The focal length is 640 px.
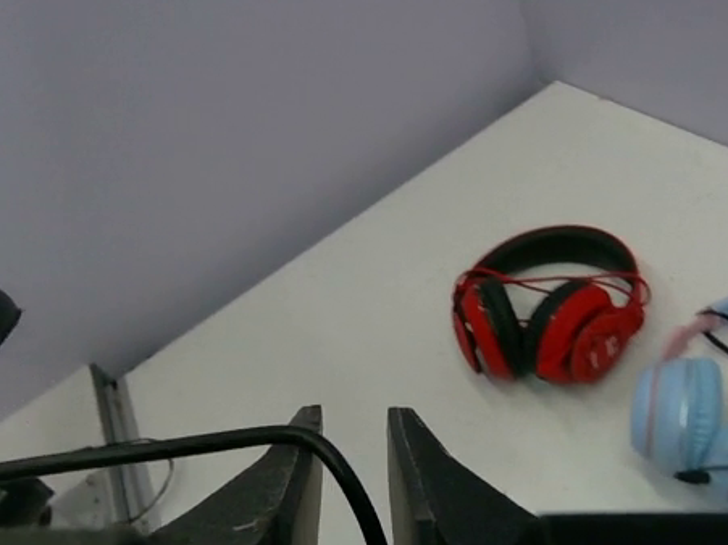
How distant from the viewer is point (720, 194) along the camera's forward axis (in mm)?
624

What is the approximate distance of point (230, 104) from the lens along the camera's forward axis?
2.441 ft

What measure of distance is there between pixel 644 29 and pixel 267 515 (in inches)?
29.03

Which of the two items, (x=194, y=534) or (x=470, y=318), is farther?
(x=470, y=318)

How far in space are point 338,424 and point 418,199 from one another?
0.33 m

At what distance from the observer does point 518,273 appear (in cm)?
64.9

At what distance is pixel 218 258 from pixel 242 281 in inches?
1.96

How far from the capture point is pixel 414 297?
27.36 inches

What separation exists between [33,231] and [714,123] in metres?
0.75

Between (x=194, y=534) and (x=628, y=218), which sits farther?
(x=628, y=218)

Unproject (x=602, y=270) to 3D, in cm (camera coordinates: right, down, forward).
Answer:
(22.7, -0.2, 60.5)

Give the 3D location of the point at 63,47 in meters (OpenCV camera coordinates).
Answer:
(-0.300, -0.225, 0.646)

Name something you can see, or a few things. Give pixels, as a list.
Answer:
- thin black cable [160, 450]

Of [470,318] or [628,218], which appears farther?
[628,218]

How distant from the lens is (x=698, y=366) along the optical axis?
1.401 ft

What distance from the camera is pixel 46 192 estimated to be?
0.70 m

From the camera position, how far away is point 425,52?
821 mm

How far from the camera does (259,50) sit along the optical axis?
0.73 metres
